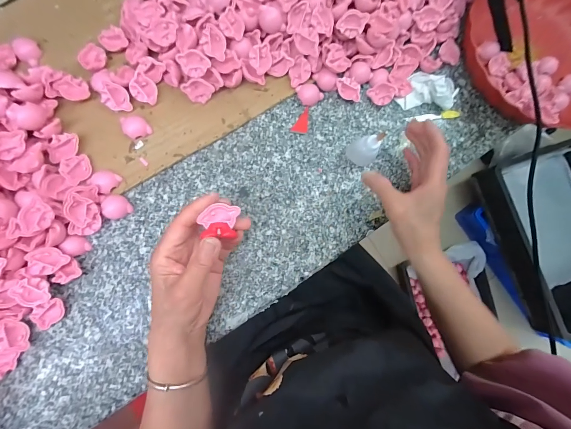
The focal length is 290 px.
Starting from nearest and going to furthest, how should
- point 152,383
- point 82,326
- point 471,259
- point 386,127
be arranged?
1. point 152,383
2. point 82,326
3. point 386,127
4. point 471,259

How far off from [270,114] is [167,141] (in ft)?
0.436

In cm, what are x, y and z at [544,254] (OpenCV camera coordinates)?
(119.8, 18.3, 128.8)

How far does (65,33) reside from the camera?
356mm

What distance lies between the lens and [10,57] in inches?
13.12

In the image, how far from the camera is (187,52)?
32.8 centimetres

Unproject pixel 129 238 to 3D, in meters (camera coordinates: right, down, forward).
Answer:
(-0.184, 0.028, 0.345)

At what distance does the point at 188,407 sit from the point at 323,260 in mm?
207

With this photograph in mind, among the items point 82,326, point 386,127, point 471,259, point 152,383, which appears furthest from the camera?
point 471,259

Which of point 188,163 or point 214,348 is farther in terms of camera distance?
point 214,348

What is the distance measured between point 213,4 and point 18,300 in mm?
389

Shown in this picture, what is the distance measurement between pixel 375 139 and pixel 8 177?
387mm

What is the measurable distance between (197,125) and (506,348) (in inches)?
16.85

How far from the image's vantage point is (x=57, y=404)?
0.324 m

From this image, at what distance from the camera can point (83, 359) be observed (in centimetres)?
33.0

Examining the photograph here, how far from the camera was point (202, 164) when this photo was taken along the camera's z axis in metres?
0.360

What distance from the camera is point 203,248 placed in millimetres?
254

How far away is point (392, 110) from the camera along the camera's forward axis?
0.391m

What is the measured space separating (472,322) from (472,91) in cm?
32.3

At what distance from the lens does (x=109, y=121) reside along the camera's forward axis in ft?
1.133

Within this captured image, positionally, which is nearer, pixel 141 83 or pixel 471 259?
pixel 141 83

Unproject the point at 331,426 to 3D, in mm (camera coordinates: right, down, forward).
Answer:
(35, 159, 219)
